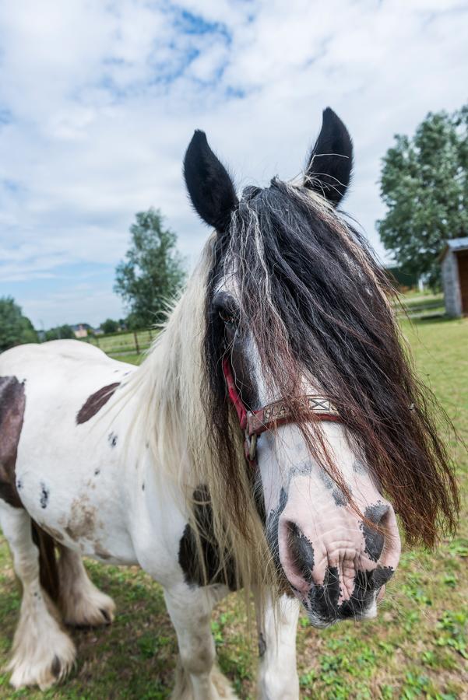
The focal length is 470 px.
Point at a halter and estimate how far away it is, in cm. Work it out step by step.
Pixel: (272, 413)
Edge pixels: (237, 413), (338, 414)
Apparent size = √((338 − 237)² + (414 − 413)²) = 101 px
True size ≈ 13.5 cm
Distance from the camera = focal length × true size ÷ apparent size = 470 × 13.5 ÷ 101 = 62.8 cm
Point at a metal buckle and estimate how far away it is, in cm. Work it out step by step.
Pixel: (250, 441)
Edge pixels: (248, 411), (251, 461)
Apparent size = √((251 − 248)² + (461 − 411)²) = 50 px
True size ≈ 7.3 cm
Distance from the camera = focal length × true size ÷ apparent size = 470 × 7.3 ÷ 50 = 68.6 cm
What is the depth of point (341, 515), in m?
0.56
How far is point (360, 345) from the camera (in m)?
0.65
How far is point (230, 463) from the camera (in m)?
0.76
